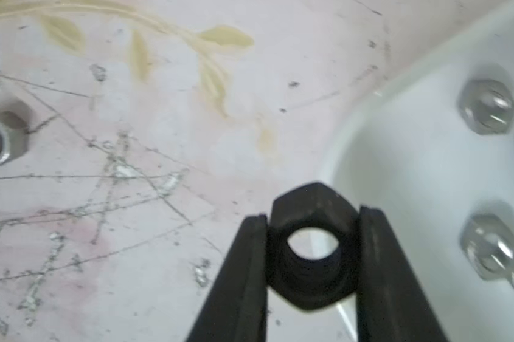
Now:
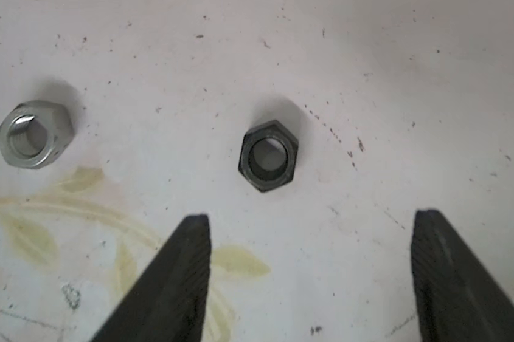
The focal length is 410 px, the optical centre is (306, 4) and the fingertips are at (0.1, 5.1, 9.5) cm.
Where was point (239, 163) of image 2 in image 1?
out of view
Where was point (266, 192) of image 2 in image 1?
out of view
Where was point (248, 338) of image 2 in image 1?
[240, 94]
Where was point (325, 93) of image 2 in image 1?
out of view
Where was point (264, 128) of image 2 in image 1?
out of view
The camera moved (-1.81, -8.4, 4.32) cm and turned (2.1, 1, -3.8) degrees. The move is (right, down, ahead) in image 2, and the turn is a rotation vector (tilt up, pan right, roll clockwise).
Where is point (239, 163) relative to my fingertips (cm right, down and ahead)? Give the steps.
Same point in image 1: out of view, so can't triangulate
Depth by eye ≈ 17.4 cm
Right of the camera ≈ -2.9 cm
Down from the camera ≈ 6.3 cm
Offset = (right, down, depth) - fingertips = (-2.9, 6.3, 17.4) - (0.1, 5.1, 9.5) = (-3.0, 1.2, 7.9) cm
Would the fingertips close on that exact spot? no
